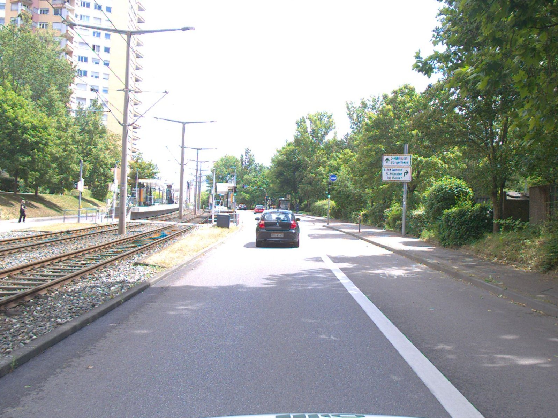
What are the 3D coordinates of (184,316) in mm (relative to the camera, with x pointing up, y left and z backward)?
(-1419, 1304, -7838)

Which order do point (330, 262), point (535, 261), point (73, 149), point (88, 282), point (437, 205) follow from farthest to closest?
point (73, 149) → point (437, 205) → point (330, 262) → point (535, 261) → point (88, 282)

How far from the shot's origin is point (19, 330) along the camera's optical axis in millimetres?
6660

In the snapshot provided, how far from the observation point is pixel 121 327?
23.3 ft

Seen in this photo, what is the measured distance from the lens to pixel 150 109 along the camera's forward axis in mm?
28985

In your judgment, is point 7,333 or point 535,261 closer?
point 7,333

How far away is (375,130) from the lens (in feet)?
106

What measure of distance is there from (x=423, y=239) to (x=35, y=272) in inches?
683

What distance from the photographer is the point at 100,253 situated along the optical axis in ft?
61.3

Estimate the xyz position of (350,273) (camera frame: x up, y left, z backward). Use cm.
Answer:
(-146, -171, -1335)

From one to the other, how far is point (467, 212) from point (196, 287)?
12.1 meters

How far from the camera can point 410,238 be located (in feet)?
85.6

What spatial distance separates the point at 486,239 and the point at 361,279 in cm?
749

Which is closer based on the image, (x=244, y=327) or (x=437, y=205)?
(x=244, y=327)

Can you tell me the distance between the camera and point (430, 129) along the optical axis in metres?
18.4

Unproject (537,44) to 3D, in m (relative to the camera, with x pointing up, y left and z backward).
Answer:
(2.02, -3.33, -7.17)

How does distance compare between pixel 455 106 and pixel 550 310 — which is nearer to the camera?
pixel 550 310

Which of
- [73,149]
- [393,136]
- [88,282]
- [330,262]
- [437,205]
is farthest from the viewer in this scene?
[73,149]

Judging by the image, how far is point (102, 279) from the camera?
38.6 ft

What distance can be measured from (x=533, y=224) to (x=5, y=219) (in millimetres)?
36997

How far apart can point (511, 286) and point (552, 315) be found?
1.96 m

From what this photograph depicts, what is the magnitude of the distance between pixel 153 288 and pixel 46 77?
200 feet

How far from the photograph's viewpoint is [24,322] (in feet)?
23.9
